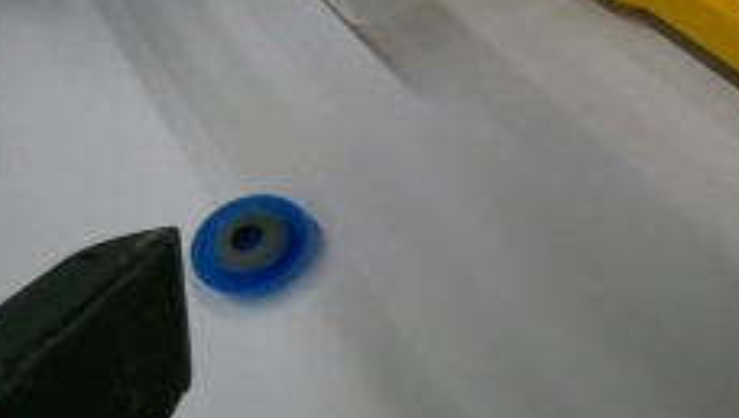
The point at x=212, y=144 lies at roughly 210 millimeters from the camera.
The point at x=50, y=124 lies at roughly 226 millimeters from the camera.
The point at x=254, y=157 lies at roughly 204 millimeters from the camera.
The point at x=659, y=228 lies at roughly 167 millimeters from the camera.
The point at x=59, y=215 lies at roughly 202 millimeters from the camera.
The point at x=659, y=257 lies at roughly 162 millimeters from the camera.
